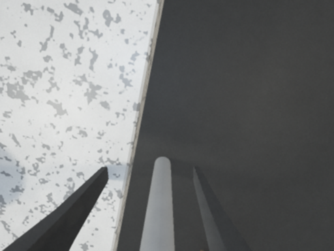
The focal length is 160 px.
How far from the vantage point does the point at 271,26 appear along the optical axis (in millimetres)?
791

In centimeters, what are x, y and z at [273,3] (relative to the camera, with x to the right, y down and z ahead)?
(50.6, -58.0, 77.1)

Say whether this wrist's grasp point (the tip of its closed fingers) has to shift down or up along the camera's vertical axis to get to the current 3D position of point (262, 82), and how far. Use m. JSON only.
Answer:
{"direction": "up", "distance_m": 0.263}

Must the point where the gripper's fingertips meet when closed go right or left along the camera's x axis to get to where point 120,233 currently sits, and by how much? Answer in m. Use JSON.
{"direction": "left", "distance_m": 0.281}

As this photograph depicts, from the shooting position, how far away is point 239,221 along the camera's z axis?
3.310 ft

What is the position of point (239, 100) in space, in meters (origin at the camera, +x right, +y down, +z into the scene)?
(0.382, -0.133, 0.861)

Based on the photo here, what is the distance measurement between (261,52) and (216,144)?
523mm

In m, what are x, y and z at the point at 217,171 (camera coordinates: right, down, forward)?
(0.293, 0.263, 0.942)

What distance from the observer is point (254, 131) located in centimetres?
89.5

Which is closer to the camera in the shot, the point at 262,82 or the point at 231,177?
the point at 262,82

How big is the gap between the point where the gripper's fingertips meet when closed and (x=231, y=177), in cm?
93.4

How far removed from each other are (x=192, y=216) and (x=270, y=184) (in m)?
0.51

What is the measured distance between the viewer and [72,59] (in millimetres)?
126

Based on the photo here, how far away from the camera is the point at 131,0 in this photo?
11.8cm

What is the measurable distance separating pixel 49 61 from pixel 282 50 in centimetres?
101.0

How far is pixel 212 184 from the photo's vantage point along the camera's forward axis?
958 millimetres

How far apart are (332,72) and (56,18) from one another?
3.897 feet

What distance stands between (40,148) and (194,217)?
1.06 metres

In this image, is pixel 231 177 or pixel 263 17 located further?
pixel 231 177

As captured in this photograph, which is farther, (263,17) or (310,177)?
(310,177)

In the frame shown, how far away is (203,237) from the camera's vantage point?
1033mm

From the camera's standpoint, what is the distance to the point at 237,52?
81.4 cm

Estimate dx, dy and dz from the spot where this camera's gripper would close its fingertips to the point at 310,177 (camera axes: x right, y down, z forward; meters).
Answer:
(0.855, 0.262, 0.807)

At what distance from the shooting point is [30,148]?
5.52 inches

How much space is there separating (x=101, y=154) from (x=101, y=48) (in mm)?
86
